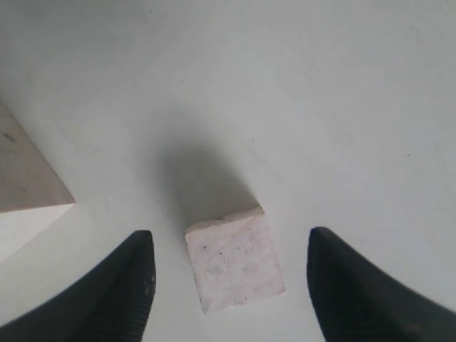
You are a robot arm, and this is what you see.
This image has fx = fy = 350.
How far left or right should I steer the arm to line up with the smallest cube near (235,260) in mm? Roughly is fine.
3 millimetres to the right

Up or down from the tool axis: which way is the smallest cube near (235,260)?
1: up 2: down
2

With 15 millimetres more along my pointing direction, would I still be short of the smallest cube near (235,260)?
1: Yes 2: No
1

